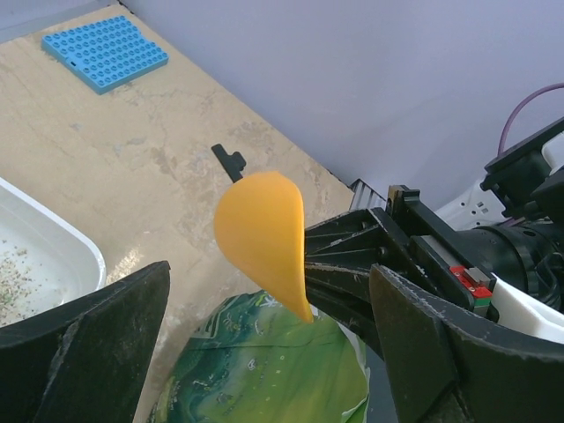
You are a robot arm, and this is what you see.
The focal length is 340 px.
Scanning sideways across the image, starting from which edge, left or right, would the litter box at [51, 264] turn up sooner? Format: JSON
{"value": "left"}
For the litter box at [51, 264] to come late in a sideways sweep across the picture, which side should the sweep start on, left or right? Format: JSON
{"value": "right"}
